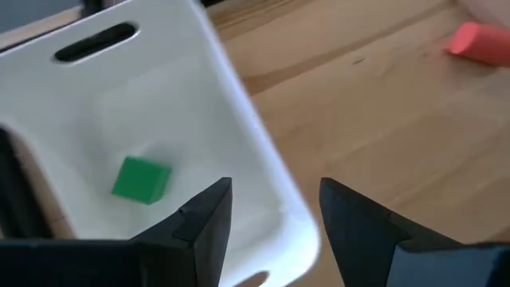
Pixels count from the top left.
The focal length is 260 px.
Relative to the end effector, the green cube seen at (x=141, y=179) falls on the left.
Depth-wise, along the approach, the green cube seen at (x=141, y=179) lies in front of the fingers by 8 cm.
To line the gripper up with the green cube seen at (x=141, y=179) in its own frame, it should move 10 cm left and 4 cm down.
